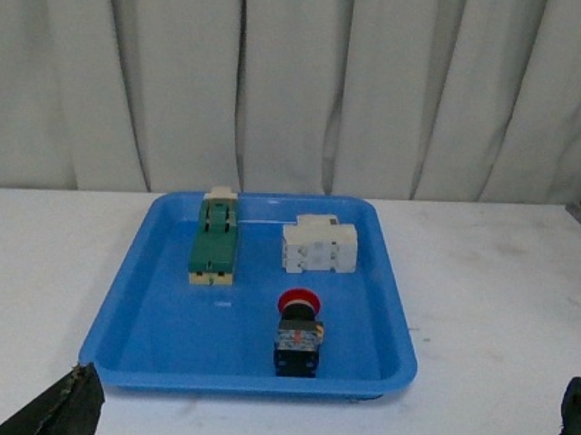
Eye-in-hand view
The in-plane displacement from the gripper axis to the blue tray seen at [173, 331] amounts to 9.6 cm left and 25.2 cm down.
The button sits 36.4 cm from the gripper's fingertips.
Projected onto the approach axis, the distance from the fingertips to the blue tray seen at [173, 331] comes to 33.5 cm.
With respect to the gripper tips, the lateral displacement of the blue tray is 9.6 cm left.
